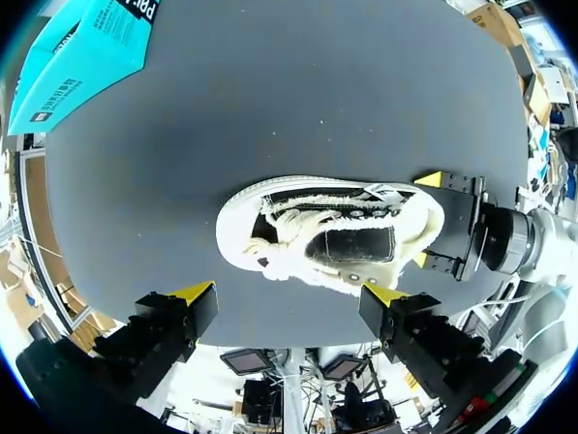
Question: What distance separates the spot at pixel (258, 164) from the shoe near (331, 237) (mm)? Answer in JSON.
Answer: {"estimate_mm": 116}

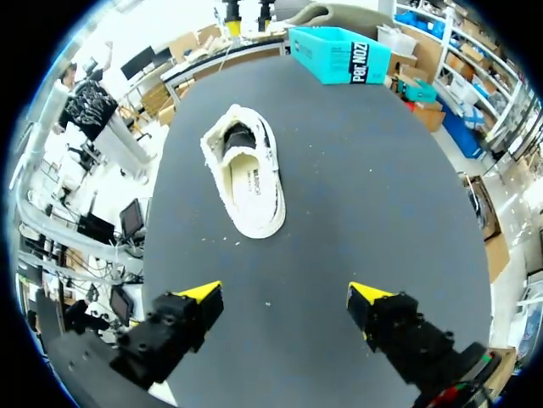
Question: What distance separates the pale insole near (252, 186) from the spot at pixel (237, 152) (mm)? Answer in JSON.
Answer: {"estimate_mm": 64}

